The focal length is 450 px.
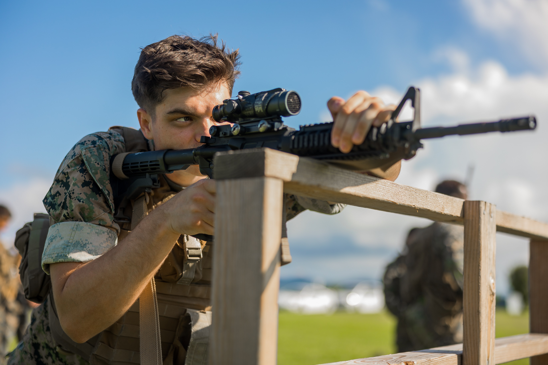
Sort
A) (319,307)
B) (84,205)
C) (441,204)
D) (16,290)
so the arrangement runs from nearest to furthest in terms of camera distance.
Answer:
(441,204)
(84,205)
(16,290)
(319,307)

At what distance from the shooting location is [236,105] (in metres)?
1.72

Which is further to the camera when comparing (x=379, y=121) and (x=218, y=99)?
(x=218, y=99)

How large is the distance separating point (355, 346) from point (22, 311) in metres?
8.72

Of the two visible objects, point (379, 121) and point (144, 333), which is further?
point (144, 333)

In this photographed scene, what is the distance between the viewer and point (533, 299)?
111 inches

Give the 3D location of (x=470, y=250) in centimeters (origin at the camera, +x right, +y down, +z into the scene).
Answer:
(85, 30, 195)

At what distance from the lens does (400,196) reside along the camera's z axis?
158 centimetres

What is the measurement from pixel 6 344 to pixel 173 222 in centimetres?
774

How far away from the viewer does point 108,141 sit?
2.53 meters

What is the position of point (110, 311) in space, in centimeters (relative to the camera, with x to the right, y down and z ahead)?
(-69, 55, 191)

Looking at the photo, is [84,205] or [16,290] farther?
[16,290]

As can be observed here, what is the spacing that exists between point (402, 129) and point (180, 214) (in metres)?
0.82

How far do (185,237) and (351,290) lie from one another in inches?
1913

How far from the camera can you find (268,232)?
1073 mm

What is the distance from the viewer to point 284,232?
4.57ft

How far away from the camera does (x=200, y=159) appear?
82.4 inches

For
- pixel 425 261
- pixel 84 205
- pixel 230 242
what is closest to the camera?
pixel 230 242

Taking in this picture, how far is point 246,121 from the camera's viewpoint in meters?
1.72

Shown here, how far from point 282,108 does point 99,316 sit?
119 centimetres

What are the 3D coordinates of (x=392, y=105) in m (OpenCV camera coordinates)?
(0.34, -0.22, 1.31)

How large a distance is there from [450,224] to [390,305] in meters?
2.36

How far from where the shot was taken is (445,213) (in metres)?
1.83
